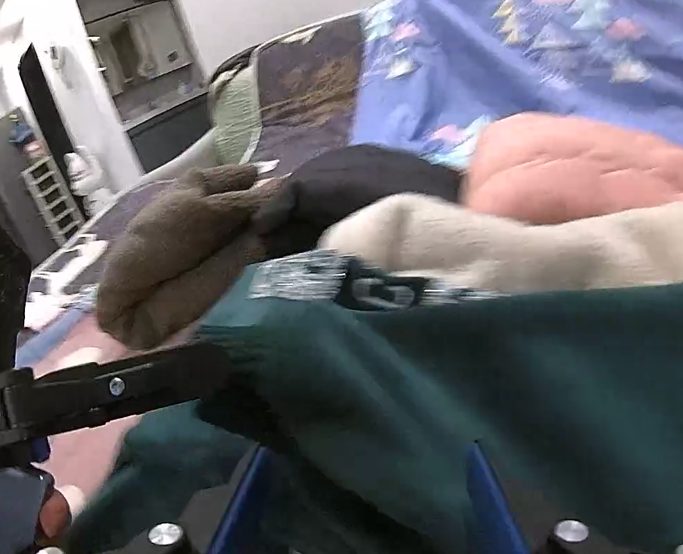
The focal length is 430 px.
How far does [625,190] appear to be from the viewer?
0.733 ft

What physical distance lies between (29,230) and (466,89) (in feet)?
13.165

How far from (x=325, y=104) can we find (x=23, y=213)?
11.711 feet

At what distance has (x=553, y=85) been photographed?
2.623ft

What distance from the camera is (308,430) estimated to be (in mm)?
135

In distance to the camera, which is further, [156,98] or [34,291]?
[156,98]

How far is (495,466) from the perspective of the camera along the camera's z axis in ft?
0.304

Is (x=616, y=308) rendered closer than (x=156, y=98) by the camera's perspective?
Yes

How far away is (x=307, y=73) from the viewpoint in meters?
1.227

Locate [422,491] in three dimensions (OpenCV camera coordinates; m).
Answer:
(0.024, 0.064, 0.115)

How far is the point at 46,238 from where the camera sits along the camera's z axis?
3389 mm

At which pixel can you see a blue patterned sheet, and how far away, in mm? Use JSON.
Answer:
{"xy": [620, 49], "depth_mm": 690}

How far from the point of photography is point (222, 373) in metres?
0.142

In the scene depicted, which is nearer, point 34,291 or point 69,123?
point 34,291

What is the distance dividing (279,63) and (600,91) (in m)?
0.979

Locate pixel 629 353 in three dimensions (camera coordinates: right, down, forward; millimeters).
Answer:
(109, 26, 132)

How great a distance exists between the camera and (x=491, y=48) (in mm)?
873

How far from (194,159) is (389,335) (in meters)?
1.564
